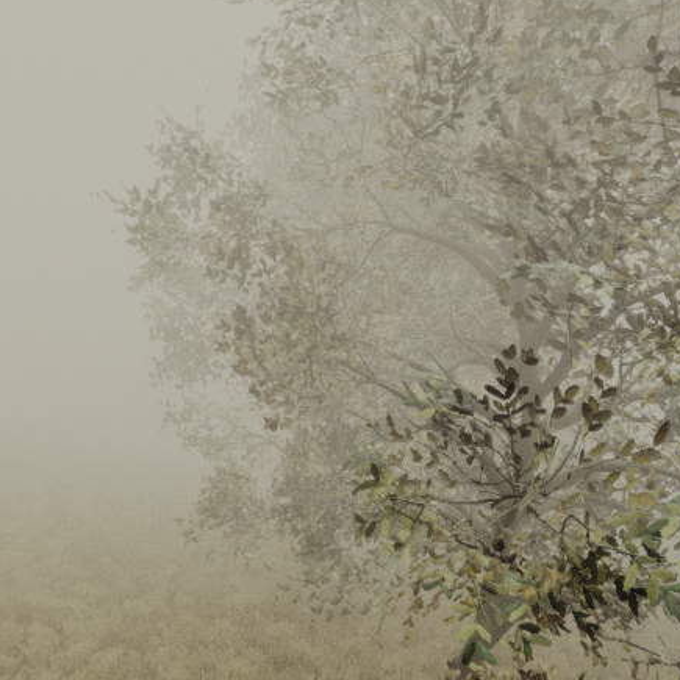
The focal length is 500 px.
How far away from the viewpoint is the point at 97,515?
17.8m

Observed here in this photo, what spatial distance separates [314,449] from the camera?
440 inches

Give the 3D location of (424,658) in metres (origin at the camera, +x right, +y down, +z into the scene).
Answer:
(1.95, 7.34, 11.22)

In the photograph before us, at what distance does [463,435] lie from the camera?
4.59 m

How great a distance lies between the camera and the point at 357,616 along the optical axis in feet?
43.9

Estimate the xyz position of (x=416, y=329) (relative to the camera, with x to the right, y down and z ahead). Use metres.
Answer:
(1.92, -0.25, 12.44)

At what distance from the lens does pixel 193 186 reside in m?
10.8

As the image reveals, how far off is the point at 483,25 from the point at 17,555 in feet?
47.5

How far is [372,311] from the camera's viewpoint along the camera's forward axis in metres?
12.2

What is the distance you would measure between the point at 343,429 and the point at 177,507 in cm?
1293

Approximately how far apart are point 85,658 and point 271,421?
5.71 metres

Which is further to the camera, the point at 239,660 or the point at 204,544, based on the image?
the point at 204,544

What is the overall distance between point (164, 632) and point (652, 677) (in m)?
12.3

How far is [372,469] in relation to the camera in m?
4.34

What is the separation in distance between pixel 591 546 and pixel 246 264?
21.0ft

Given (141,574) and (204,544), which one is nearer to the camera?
(141,574)

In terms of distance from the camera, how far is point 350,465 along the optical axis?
5647mm

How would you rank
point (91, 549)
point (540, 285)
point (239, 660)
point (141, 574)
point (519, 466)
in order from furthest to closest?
point (91, 549) > point (141, 574) > point (239, 660) > point (540, 285) > point (519, 466)

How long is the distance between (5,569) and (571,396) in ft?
43.5

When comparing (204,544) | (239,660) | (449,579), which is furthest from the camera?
(204,544)

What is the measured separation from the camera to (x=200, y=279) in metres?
16.6

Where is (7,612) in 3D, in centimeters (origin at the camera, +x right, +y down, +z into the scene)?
(-647, 532, 970)
